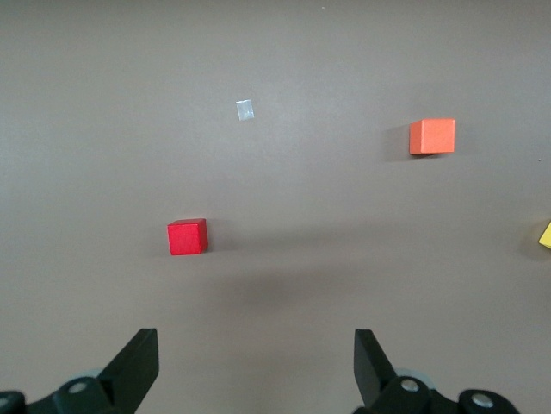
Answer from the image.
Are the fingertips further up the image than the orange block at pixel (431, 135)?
No.
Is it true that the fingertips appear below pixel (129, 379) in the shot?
No.
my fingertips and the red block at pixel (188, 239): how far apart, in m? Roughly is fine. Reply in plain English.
Measured from the fingertips, the red block at pixel (188, 239) is 0.37 metres away.
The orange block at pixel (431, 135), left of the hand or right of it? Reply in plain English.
From the hand's current position, the orange block at pixel (431, 135) is to the right.
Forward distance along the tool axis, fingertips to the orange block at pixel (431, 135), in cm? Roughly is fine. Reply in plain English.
The forward distance from the fingertips along the gripper's axis to the orange block at pixel (431, 135) is 34 centimetres.
